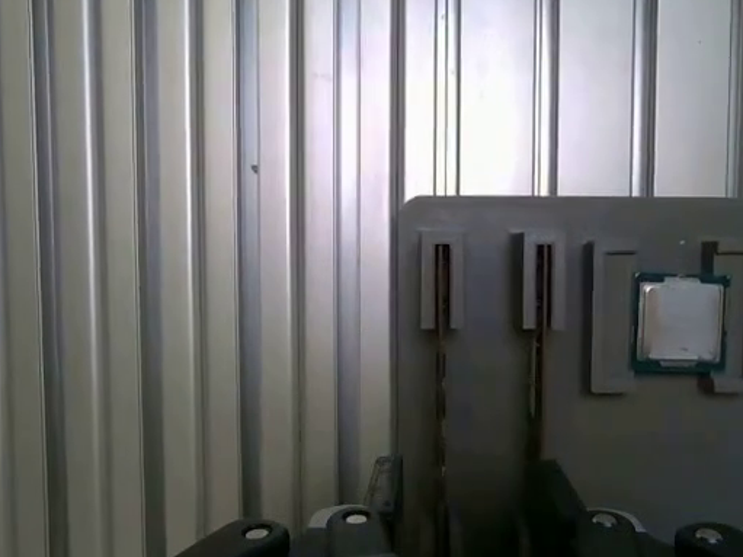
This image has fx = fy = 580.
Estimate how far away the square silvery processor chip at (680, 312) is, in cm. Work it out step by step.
Physical size ~ 3.6 cm
Edge pixels: (679, 371), (681, 276)
Size in pixels = sqrt((681 - 679)**2 + (371 - 276)**2) = 95 px
Depth = focal length * physical size / size in pixels = 580 * 3.6 / 95 = 22.0 cm
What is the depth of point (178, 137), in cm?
22.5
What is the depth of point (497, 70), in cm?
22.6
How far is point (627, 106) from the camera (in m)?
0.23
